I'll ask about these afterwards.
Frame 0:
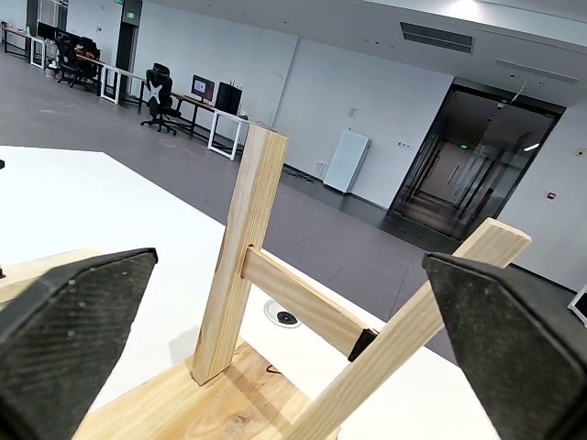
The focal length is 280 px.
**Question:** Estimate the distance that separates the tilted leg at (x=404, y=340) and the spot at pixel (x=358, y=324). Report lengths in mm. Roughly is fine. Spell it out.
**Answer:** Thirty-four millimetres.

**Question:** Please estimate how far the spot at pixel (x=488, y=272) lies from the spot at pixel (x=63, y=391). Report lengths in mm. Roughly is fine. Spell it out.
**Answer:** Ninety-eight millimetres.

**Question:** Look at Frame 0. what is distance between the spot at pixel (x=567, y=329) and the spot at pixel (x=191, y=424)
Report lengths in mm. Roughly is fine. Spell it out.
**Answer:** Two hundred twenty-five millimetres.

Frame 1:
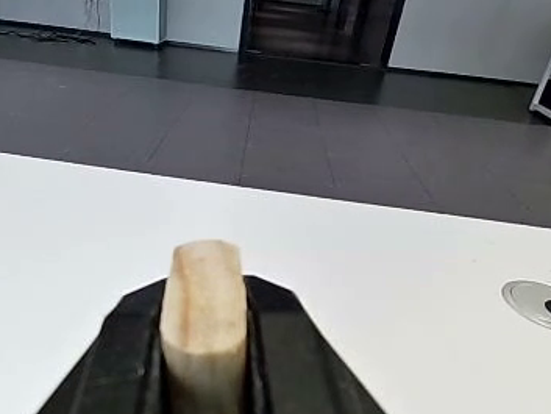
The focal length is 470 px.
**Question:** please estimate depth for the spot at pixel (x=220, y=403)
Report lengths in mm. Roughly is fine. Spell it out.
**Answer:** Sixty-six millimetres.

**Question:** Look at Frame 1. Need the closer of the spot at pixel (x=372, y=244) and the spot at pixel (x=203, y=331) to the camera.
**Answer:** The spot at pixel (x=203, y=331).

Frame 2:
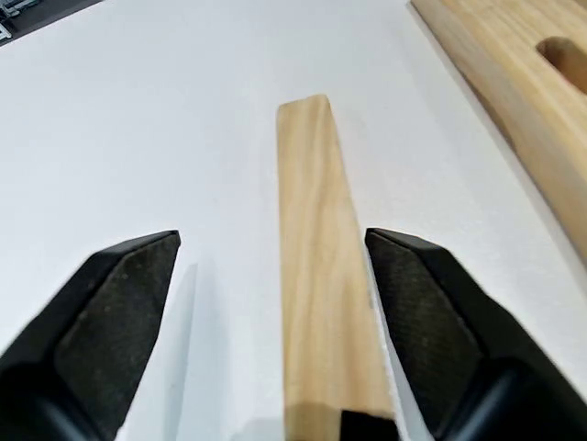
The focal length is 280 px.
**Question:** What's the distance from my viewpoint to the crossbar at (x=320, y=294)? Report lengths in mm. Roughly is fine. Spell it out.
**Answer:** Eighty-three millimetres.

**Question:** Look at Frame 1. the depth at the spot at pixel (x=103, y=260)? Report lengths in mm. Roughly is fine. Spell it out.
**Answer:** Three hundred seven millimetres.

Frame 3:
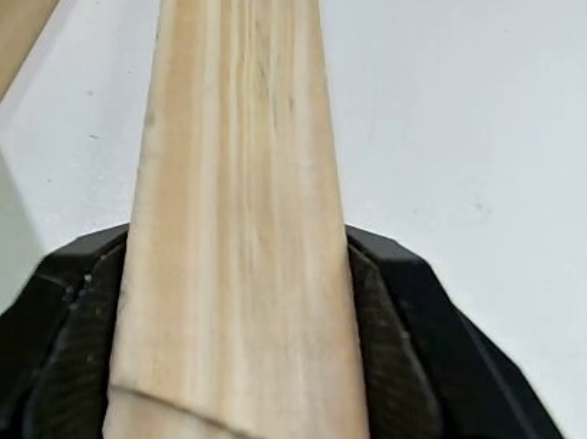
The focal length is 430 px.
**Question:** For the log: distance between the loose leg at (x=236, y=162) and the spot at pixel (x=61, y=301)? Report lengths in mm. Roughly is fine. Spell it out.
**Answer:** Forty-three millimetres.

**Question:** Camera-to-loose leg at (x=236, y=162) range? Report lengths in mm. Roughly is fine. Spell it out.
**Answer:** Eighty-eight millimetres.

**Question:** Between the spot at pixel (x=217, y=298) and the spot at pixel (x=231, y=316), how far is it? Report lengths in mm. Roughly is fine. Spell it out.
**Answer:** Four millimetres.

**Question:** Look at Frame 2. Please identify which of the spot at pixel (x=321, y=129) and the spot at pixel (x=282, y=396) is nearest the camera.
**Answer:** The spot at pixel (x=282, y=396).

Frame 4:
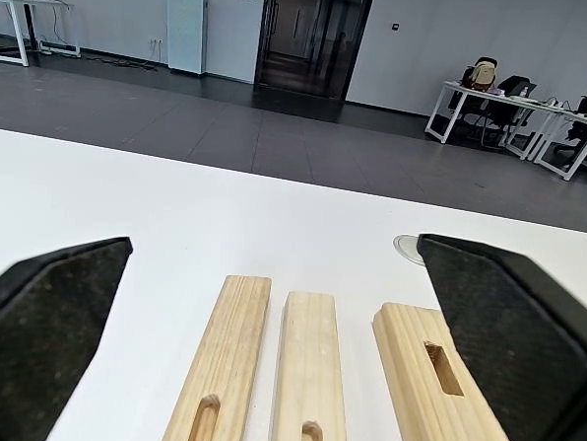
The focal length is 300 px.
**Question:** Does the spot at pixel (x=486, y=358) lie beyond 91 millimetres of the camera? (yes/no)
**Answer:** No.

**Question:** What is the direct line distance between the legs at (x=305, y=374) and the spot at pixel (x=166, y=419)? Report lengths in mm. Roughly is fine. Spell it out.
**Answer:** Eighty-one millimetres.

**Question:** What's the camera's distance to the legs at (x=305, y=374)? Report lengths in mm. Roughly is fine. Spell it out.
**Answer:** One hundred eighty millimetres.

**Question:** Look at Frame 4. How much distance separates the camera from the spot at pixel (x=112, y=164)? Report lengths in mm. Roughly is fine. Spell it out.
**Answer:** Four hundred twenty-four millimetres.

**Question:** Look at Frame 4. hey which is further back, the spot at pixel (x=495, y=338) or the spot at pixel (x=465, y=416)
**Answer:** The spot at pixel (x=465, y=416).

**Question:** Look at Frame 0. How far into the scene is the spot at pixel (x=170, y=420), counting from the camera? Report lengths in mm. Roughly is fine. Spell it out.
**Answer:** One hundred ninety-six millimetres.

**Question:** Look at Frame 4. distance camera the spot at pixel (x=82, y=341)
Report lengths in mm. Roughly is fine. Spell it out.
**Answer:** Seventy-one millimetres.

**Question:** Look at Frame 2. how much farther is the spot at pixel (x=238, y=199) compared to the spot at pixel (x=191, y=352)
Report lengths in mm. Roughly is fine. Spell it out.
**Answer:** Thirty millimetres.

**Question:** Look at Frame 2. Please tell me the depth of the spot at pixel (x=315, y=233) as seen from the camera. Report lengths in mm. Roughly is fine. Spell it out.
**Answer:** Ninety-four millimetres.

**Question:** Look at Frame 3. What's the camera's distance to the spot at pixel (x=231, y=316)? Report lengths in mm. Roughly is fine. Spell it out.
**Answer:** Seventy-three millimetres.

